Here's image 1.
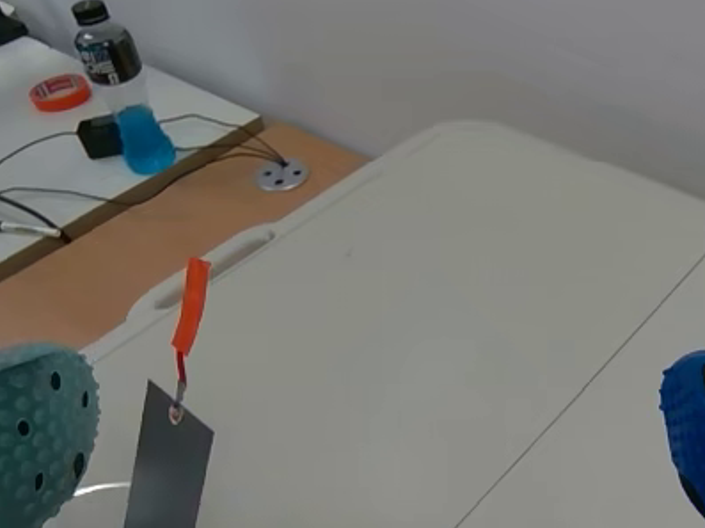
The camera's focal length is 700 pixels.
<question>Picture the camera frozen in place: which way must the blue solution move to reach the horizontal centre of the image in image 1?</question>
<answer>right</answer>
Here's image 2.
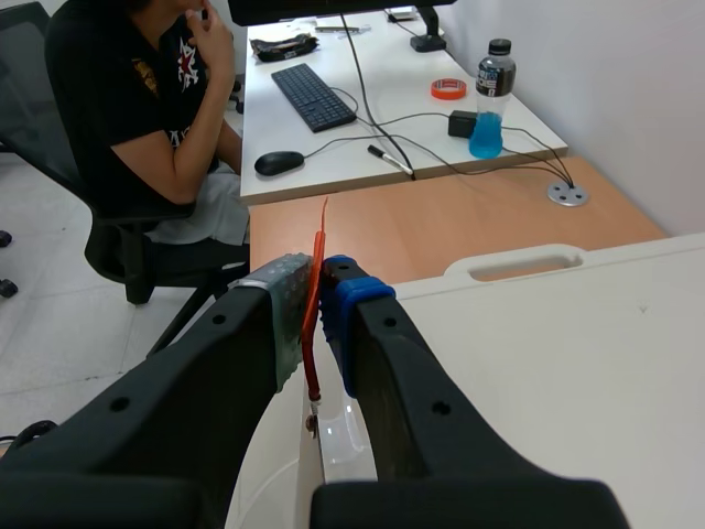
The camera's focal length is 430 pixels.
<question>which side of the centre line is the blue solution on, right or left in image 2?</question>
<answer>right</answer>
